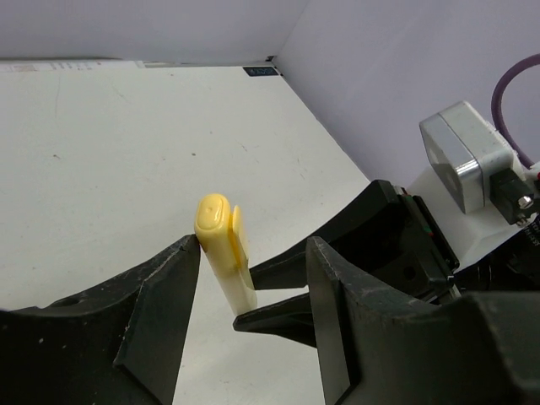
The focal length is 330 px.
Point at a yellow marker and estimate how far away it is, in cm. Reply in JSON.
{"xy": [220, 232], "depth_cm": 14.5}
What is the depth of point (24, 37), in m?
0.51
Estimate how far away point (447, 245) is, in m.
0.18
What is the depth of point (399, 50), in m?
0.71
